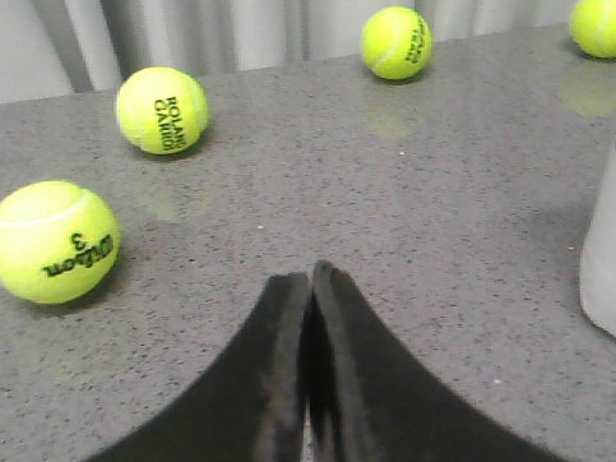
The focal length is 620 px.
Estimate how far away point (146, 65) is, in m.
0.618
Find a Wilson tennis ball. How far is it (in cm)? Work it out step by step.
Location: (54, 232)
Edges: (25, 298), (77, 186)
Size in pixels = √((77 - 25)² + (298 - 186)²) = 123 px
Actual size ≈ 6.4 cm
Distance from the camera = focal length · actual size / size in pixels = 620 · 6.4 / 123 = 32.3 cm
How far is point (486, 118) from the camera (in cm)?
52.5
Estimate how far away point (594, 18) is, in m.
0.588
